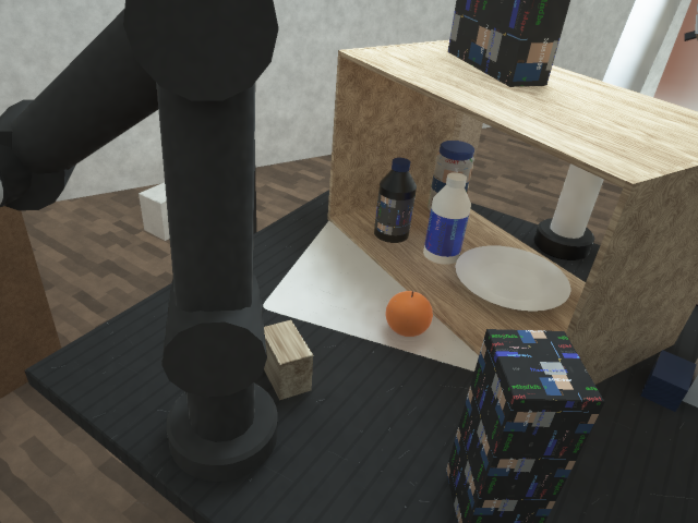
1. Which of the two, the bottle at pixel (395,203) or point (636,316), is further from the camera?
The bottle at pixel (395,203) lies farther out.
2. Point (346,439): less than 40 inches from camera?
Yep
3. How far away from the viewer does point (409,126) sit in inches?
Point (409,126) sits about 40 inches away.
